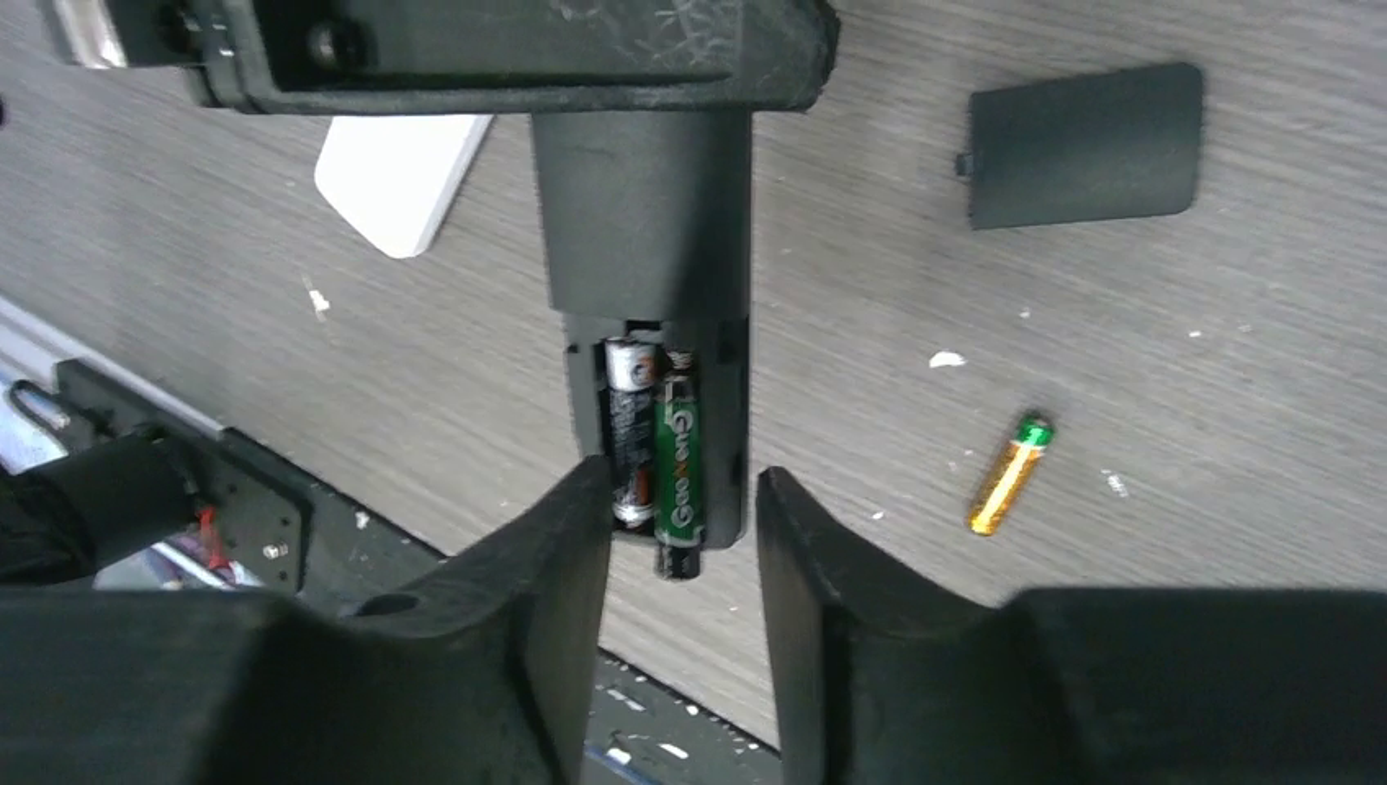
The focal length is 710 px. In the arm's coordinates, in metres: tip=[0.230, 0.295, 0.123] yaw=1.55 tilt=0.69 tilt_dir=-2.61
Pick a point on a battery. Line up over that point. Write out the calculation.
Battery: pixel (628, 352)
Where the gripper would land: (683, 475)
Offset right in the image ≈ -0.006 m
Offset up in the image ≈ 0.029 m
Image right, in the arm's axes = (cos(yaw), sin(yaw)) = (cos(1.55), sin(1.55)) = (0.021, 1.000)
Image up, in the arm's axes = (-sin(yaw), cos(yaw)) = (-1.000, 0.021)
Move = offset right × image right + offset up × image up = -0.006 × (0.021, 1.000) + 0.029 × (-1.000, 0.021) = (-0.029, -0.005) m
New position = tip + move = (0.230, 0.295) + (-0.029, -0.005) = (0.201, 0.290) m
Distance to move = √((-0.029)² + (-0.005)²) = 0.029 m
Lined up to begin with (within 0.02 m)? 0.029 ≥ 0.02, so no
